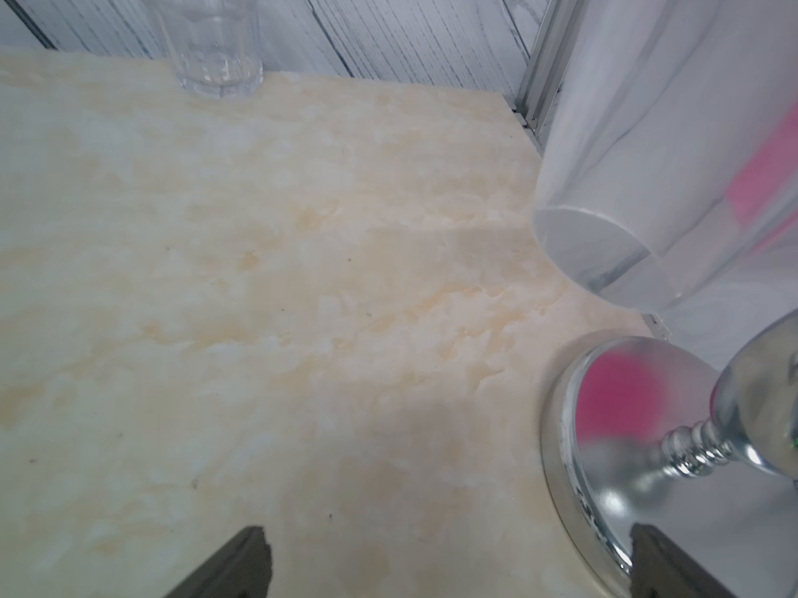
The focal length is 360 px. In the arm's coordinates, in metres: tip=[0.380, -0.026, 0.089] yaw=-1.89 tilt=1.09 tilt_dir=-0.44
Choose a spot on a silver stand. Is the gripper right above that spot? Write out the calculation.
Silver stand: at (642, 419)
Spot straight below the gripper: (415, 547)
Gap right in the picture ~ 0.121 m
Gap up in the picture ~ 0.059 m
Picture right, in the arm's axes = (cos(yaw), sin(yaw)) = (cos(-1.89), sin(-1.89)) = (-0.314, -0.949)
Picture up, in the arm's axes = (-sin(yaw), cos(yaw)) = (0.949, -0.314)
Move = gap right * picture right + gap up * picture up = 0.121 * (-0.314, -0.949) + 0.059 * (0.949, -0.314) = (0.018, -0.133) m
New position = tip + move = (0.380, -0.026) + (0.018, -0.133) = (0.398, -0.159) m
Length of the move = sqrt(0.018**2 + (-0.133)**2) = 0.134 m
Lined up (within 0.02 m)? 0.134 >= 0.02, so no
